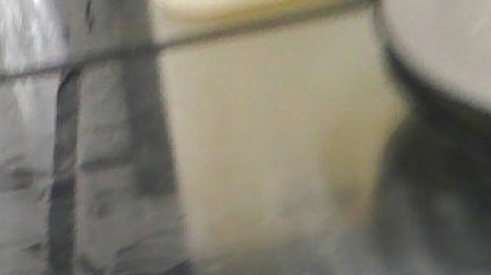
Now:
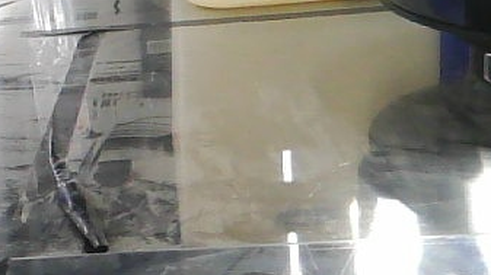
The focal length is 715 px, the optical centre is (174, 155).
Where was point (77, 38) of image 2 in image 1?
[55, 83]
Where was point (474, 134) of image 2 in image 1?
out of view
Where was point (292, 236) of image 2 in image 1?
out of view
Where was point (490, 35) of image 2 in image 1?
out of view
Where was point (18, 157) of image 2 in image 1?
out of view
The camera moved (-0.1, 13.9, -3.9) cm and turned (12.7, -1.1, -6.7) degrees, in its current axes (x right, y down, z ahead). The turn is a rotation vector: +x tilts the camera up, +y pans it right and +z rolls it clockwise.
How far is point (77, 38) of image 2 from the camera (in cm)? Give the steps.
Same point in image 1: (55, 83)
Lens distortion: small
Without the rotation = (55, 83) rotated by (-12.7, 1.1, 6.7) degrees = (69, 229)
Parallax in y = 229 - 38 = 191 px
Pixels from centre = 229 - 155 = 74 px
Depth = (focal length · move down - pixels from centre · move ahead) / parallax = (715 · 13.9 - 74 · (-3.9)) / 191 = (9938.5 - (-288.6)) / 191 = 10227.1 / 191 = 53.5 cm
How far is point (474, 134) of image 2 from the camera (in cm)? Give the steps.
Same point in image 1: out of view, so can't triangulate
Depth ≈ 34.4 cm
